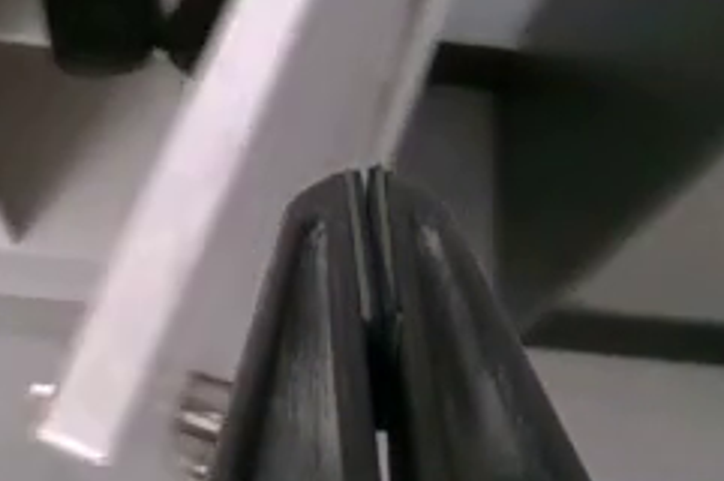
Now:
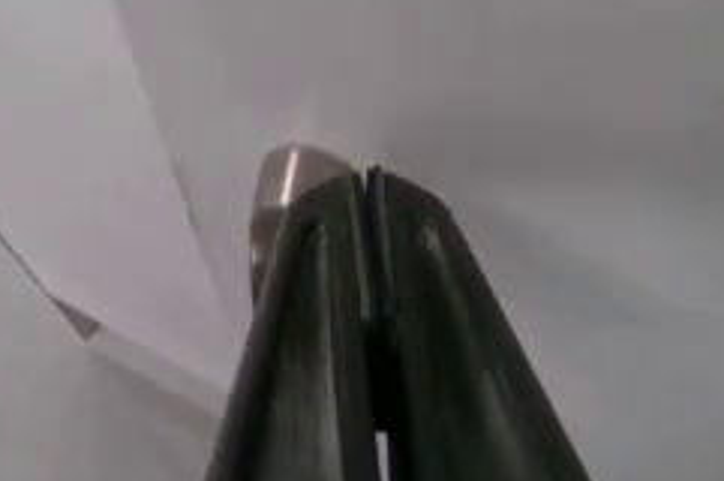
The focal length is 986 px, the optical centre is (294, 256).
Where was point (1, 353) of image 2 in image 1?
out of view
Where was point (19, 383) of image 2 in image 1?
out of view
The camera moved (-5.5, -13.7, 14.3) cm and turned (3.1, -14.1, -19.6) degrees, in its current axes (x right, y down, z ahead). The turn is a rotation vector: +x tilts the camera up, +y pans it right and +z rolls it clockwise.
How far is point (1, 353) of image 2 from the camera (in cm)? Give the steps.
In image 1: out of view, so can't triangulate
Depth by eye: about 87.2 cm
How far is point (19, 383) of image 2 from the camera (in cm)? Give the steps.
In image 1: out of view, so can't triangulate
Depth by eye: about 86.5 cm
